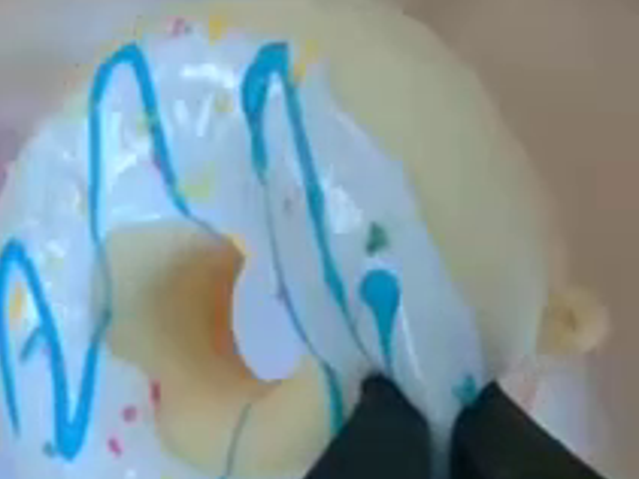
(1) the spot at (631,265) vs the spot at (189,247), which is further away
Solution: The spot at (631,265) is the farther one.
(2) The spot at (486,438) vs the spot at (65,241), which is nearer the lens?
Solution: The spot at (486,438), I think.
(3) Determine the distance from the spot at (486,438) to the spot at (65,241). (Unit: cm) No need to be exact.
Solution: Around 7cm, point to point.
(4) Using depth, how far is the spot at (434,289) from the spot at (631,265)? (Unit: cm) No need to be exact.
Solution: The distance is about 9cm.
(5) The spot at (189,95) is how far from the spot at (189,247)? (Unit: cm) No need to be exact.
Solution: Best guess: 2cm.
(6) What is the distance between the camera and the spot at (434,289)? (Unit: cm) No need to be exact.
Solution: About 11cm from the camera.
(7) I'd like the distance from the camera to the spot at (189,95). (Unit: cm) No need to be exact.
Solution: 12cm.
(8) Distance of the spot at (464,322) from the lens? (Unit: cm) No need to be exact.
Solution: The spot at (464,322) sits about 11cm away.
